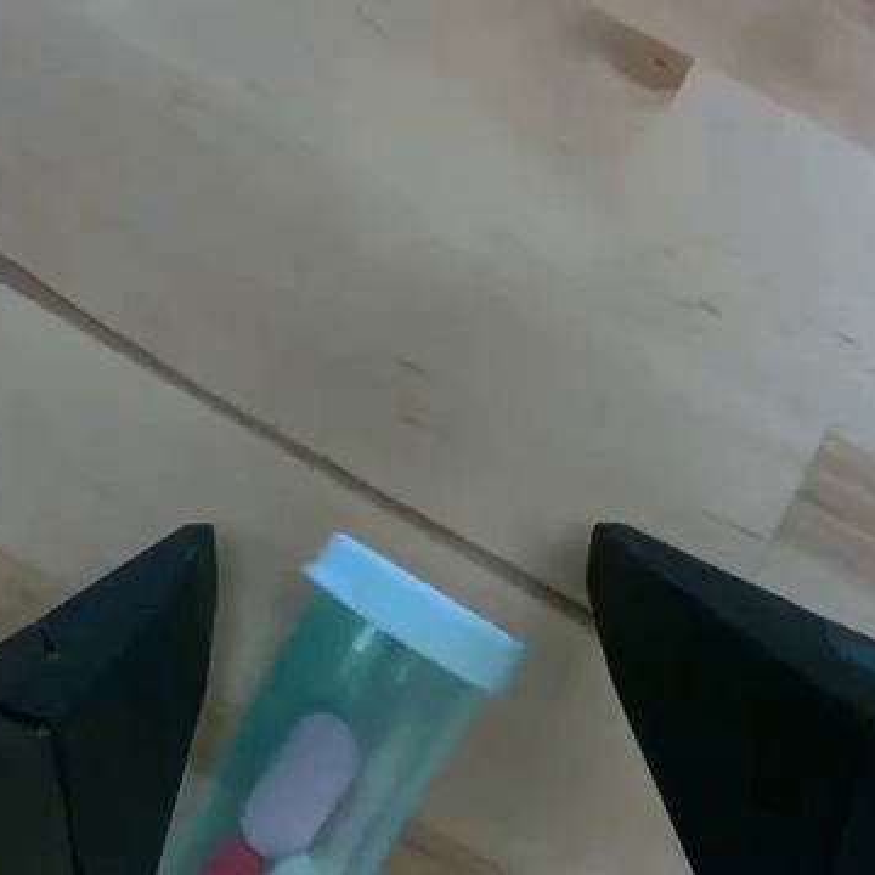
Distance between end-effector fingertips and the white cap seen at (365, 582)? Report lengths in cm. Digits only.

1.0

